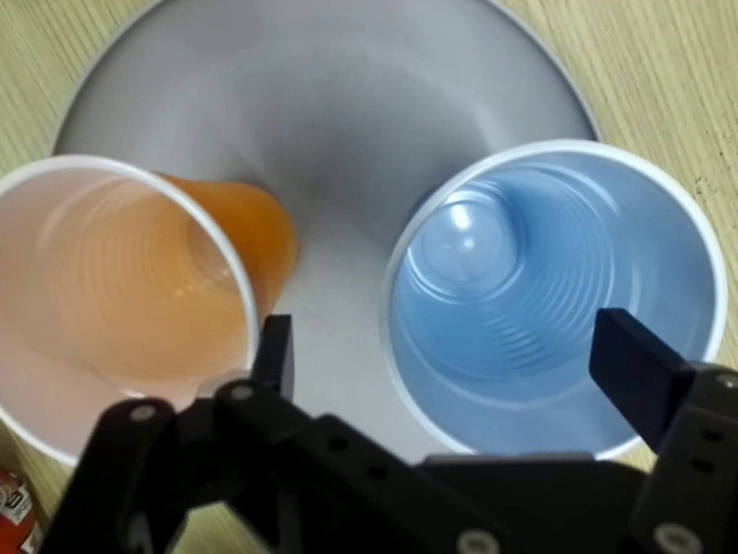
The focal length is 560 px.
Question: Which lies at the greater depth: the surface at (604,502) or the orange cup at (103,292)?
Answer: The orange cup at (103,292).

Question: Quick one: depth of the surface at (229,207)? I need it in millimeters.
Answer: 188 millimeters.

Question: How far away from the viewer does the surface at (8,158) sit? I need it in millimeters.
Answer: 261 millimeters.

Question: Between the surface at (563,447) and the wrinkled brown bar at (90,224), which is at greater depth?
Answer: Not in the image.

